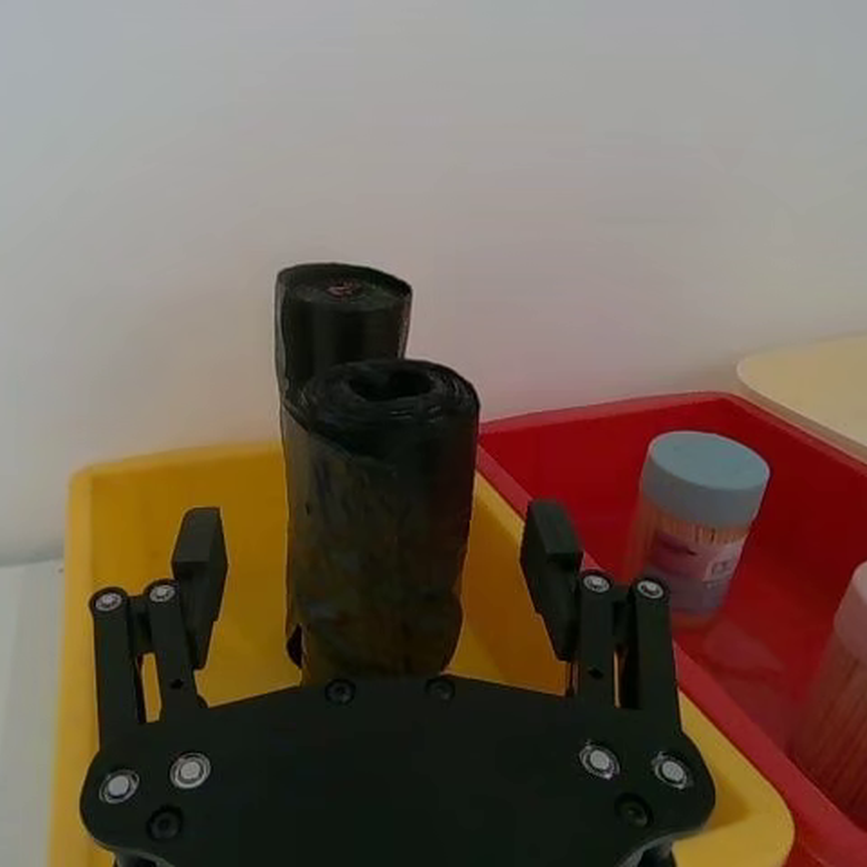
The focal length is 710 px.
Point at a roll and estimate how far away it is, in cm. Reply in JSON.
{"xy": [380, 434], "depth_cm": 16.1}
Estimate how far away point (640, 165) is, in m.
0.376
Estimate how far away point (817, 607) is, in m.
0.349
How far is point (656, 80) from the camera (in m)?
0.357
